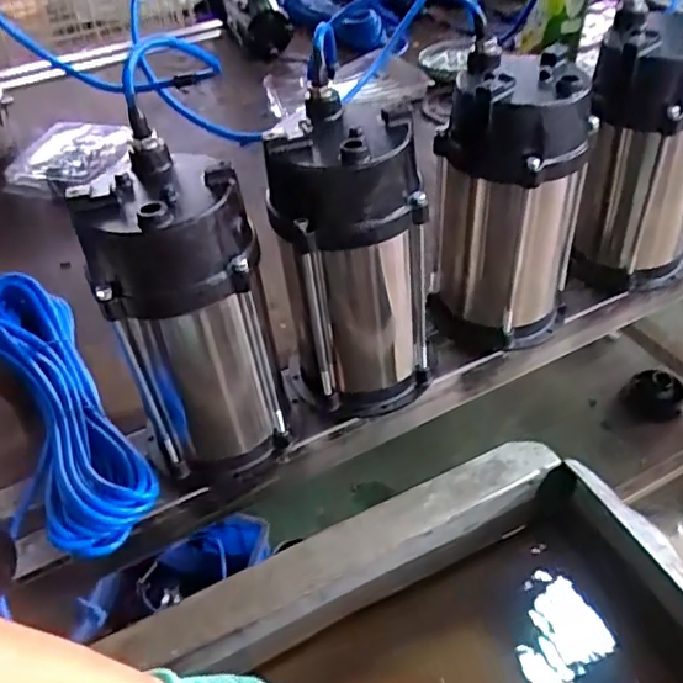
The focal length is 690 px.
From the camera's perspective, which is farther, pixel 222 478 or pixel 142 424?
pixel 142 424

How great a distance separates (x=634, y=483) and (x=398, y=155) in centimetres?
97.9

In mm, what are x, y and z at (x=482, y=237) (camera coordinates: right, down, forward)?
(131, -96, 642)

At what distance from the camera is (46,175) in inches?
37.22

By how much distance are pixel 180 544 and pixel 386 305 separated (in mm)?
869

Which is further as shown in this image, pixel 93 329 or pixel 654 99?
pixel 93 329

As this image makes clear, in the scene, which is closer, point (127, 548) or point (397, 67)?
point (127, 548)

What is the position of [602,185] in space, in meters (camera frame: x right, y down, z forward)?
(0.267, -0.160, 0.711)

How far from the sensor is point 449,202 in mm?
655

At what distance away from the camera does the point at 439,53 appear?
46.44 inches

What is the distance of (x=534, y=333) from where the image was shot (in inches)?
27.07

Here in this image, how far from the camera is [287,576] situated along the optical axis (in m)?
0.530

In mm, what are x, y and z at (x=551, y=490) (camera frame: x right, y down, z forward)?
(186, 131, 613)

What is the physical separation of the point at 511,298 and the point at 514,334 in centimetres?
3.9

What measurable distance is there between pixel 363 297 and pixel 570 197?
206 millimetres

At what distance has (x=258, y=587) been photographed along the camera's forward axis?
0.529 m

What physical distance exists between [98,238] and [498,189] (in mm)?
330

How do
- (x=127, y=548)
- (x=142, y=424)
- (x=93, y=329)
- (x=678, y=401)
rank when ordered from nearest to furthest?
(x=127, y=548) → (x=142, y=424) → (x=93, y=329) → (x=678, y=401)

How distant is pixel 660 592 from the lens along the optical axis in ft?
1.798

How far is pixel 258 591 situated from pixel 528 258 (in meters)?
0.370

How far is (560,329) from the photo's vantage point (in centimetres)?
71.7

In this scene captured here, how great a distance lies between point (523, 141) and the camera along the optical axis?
55.6 centimetres

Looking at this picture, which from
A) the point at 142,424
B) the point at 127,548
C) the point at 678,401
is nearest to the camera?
the point at 127,548
